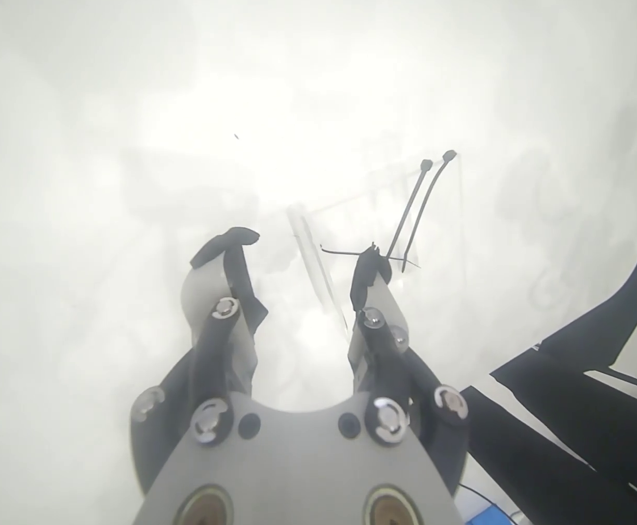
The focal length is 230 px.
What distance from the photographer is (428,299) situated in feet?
0.723

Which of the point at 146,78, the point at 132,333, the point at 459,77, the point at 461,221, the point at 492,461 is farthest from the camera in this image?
the point at 492,461

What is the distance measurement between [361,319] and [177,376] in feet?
0.221

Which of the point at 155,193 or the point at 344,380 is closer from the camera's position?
the point at 155,193

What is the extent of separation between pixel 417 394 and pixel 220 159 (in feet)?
0.473

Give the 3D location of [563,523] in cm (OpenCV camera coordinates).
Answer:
(44.4, 47.7, 45.3)

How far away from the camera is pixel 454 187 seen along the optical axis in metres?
0.190

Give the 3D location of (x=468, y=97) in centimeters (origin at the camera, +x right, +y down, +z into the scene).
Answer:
(10.5, -11.6, 17.0)

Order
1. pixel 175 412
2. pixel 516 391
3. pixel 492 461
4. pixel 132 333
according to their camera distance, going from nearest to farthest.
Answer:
pixel 175 412 < pixel 132 333 < pixel 492 461 < pixel 516 391

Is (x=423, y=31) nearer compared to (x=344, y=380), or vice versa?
(x=423, y=31)

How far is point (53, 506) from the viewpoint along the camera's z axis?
0.160m

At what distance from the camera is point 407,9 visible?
0.138m

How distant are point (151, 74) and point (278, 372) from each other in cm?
20.7

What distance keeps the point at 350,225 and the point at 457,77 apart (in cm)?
12.1

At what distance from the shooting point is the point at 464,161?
7.30 inches

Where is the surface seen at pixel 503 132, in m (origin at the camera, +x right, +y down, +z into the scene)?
(0.143, -0.101, 0.189)

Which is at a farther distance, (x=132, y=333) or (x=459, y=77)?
(x=459, y=77)

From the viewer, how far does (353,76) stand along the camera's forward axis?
14.0 centimetres

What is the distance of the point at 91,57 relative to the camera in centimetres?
10.0

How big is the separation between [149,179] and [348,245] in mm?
131

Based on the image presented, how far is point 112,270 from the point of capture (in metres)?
0.128

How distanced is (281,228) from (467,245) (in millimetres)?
169

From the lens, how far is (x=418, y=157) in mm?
171
